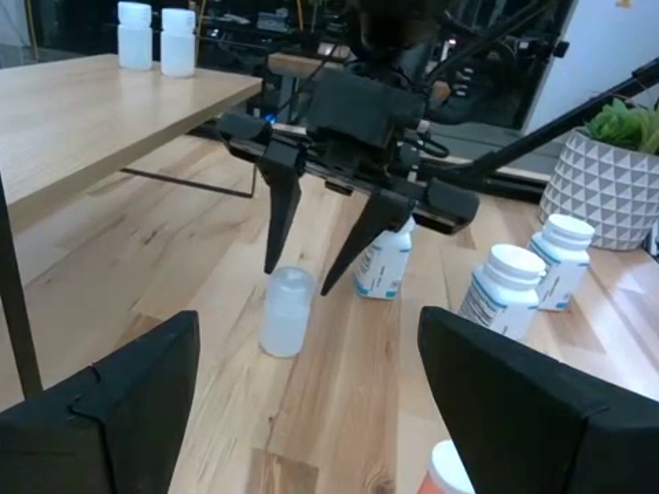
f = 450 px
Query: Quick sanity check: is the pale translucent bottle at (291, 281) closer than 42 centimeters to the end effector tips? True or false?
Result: true
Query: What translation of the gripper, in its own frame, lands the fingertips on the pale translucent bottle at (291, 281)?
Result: right 0.7 centimeters; down 6.9 centimeters; forward 18.6 centimeters
